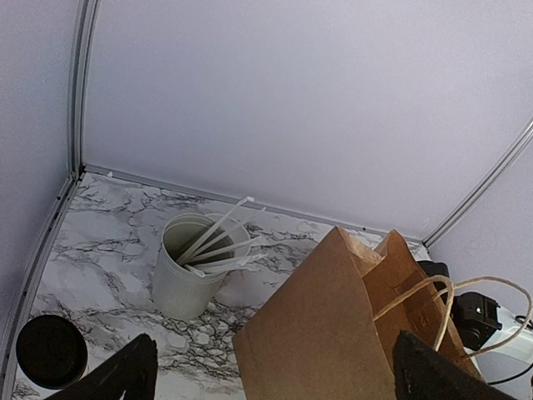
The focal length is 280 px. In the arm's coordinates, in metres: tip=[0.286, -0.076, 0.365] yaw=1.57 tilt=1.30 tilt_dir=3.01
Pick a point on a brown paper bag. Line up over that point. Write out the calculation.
Brown paper bag: at (313, 343)
Spot straight below the gripper: below the image
Gap right in the image: about 0.104 m
Gap up in the image: about 0.063 m
Image right, in the arm's axes = (cos(yaw), sin(yaw)) = (cos(1.57), sin(1.57)) = (0.001, 1.000)
Image up, in the arm's axes = (-sin(yaw), cos(yaw)) = (-1.000, 0.001)
Move = gap right * image right + gap up * image up = 0.104 * (0.001, 1.000) + 0.063 * (-1.000, 0.001) = (-0.063, 0.104) m
Goal = tip + move = (0.286, -0.076) + (-0.063, 0.104) = (0.223, 0.028) m
Length of the move = sqrt((-0.063)^2 + 0.104^2) = 0.122 m
Lined up before the move (within 0.02 m)? 0.122 >= 0.02, so no
